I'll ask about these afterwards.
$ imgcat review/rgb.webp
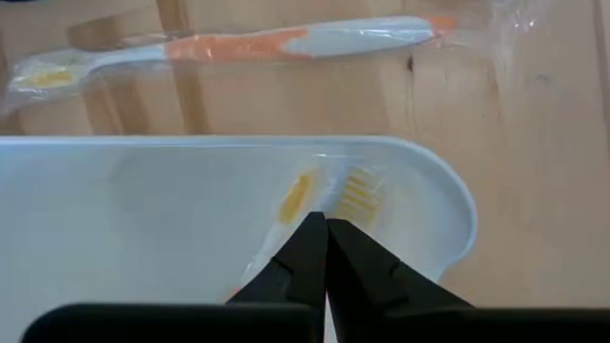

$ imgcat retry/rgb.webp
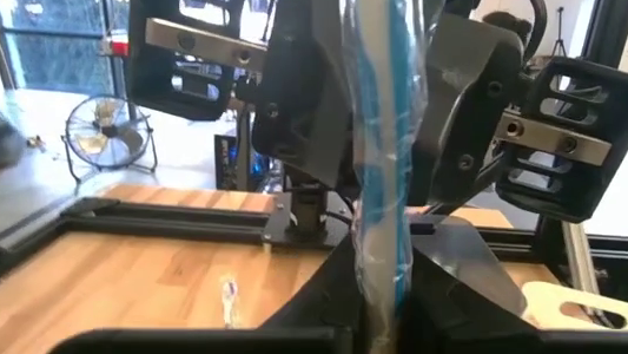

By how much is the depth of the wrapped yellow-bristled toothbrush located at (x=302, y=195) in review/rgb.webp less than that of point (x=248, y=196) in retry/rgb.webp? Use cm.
57.6 centimeters
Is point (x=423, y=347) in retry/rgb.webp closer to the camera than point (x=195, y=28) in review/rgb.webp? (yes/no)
yes
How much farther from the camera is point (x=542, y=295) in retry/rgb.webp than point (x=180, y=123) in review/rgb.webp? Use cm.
20.0 centimeters
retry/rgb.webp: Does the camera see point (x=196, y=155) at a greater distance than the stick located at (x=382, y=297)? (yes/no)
yes
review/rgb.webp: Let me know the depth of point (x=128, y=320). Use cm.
approx. 3.4 centimeters
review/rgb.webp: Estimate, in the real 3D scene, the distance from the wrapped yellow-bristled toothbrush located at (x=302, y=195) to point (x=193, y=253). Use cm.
approx. 5.7 centimeters
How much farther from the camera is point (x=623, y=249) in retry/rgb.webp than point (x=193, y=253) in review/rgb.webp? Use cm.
39.2 centimeters
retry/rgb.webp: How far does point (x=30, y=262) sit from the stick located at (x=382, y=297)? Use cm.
approx. 59.4 centimeters
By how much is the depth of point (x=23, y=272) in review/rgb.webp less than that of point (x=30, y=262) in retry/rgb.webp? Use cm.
35.0 centimeters
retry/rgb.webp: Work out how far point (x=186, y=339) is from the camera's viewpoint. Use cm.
approx. 3.5 centimeters
